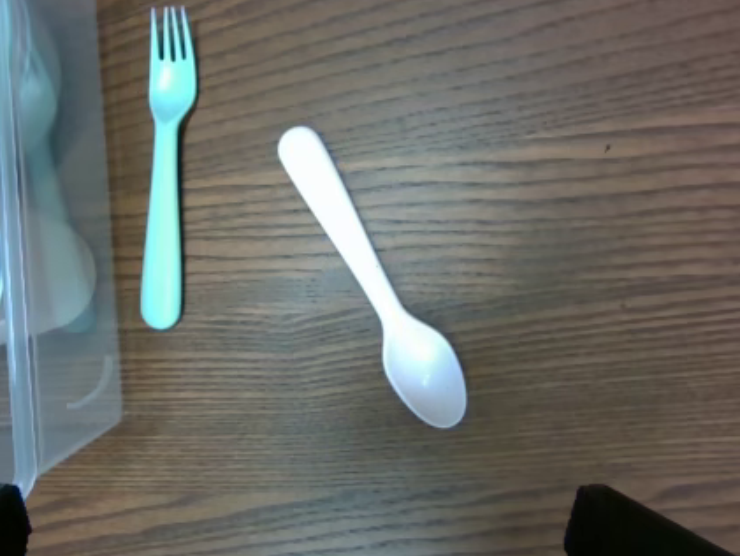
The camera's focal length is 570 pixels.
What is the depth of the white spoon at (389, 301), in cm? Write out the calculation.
Physical span: about 15.8 cm
Edge pixels: (302, 127), (451, 426)
Span in the image = sqrt((451 - 302)^2 + (426 - 127)^2) = 334 px
Distance = focal length * physical span / span in the image = 570 * 15.8 / 334 = 27.0 cm
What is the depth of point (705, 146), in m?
0.248
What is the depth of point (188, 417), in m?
0.301
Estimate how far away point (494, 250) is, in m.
0.268
